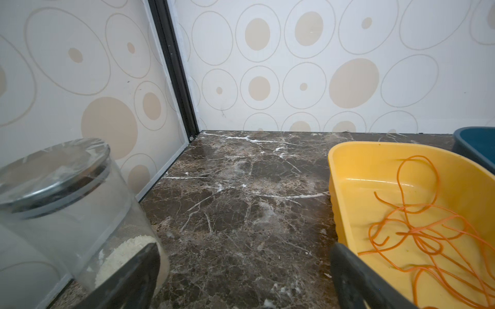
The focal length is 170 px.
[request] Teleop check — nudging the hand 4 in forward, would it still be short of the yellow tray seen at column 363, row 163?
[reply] yes
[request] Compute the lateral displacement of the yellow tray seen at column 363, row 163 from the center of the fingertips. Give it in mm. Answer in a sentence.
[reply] To line the gripper up with the yellow tray seen at column 363, row 163, it needs to move 188 mm right.
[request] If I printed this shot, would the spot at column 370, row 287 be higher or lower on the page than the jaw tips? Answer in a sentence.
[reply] The spot at column 370, row 287 is lower in the shot.
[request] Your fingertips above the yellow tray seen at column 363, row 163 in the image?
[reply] No.
